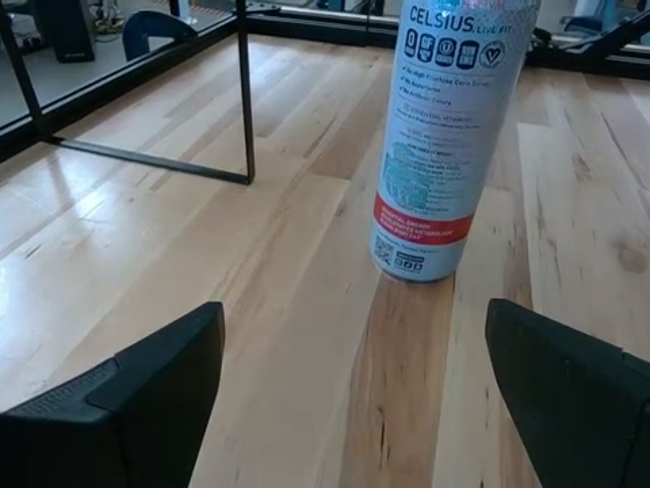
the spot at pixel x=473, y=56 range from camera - 0.179 m.
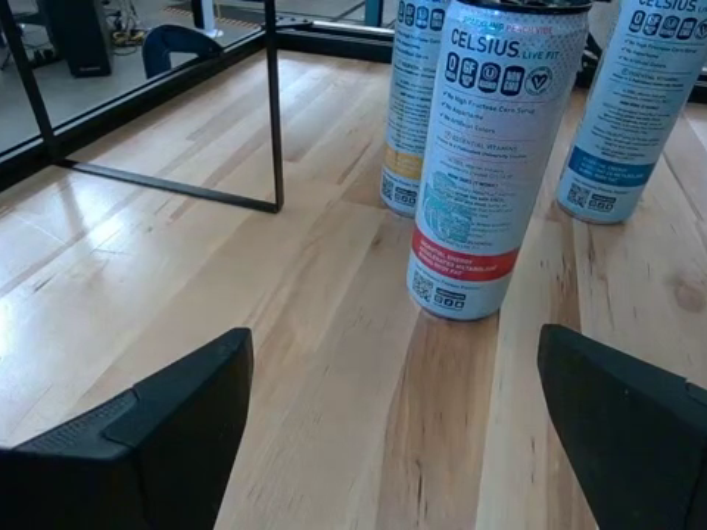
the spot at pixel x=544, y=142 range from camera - 0.202 m.
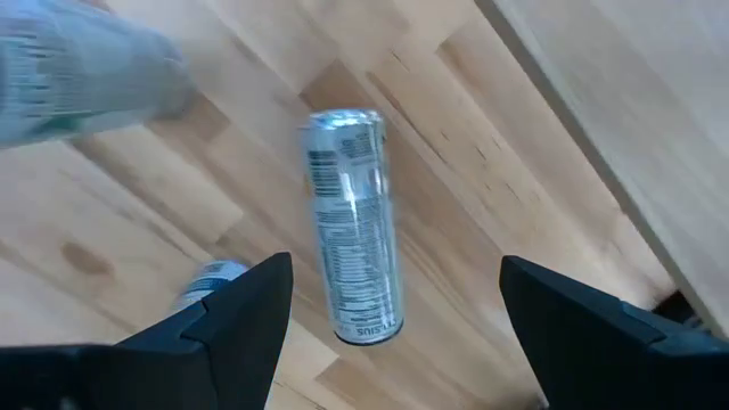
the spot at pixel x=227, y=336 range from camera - 0.064 m.
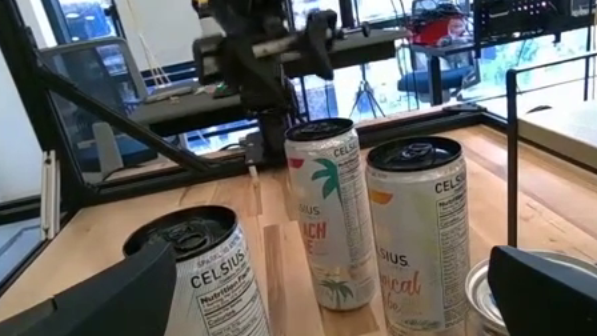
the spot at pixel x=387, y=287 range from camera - 0.268 m.
